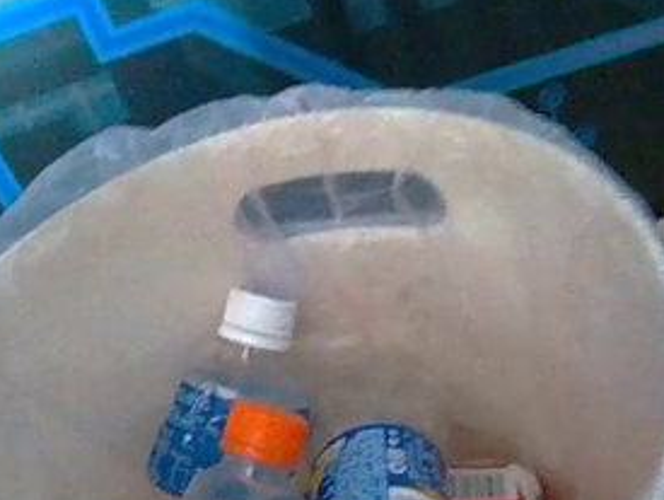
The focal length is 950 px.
Distance from camera: which is greater, pixel (155, 92) or pixel (119, 336)? As for pixel (155, 92) and pixel (119, 336), the farther away is pixel (155, 92).
Could you estimate how far pixel (457, 68) is from the camera? (in metres) The distance between the lens and pixel (457, 68) is 0.624 meters.
Please tell me the depth of pixel (336, 49) as seen from the camera. (in metres) Along the camera's viewing axis, pixel (336, 49) is 0.605 meters out.
Say which is nearer to the lens: pixel (274, 392) or pixel (549, 107). Between pixel (549, 107) and pixel (274, 392), the nearer to the camera turns out to be pixel (274, 392).
Give the depth of pixel (604, 187) relative to the camera. (in metres) Seen from the camera, pixel (604, 187) lies at a depth of 0.292 meters.
Please give distance of pixel (155, 92) from pixel (119, 336). (in metres) Pixel (155, 92) and pixel (119, 336) sit about 0.251 meters from each other.
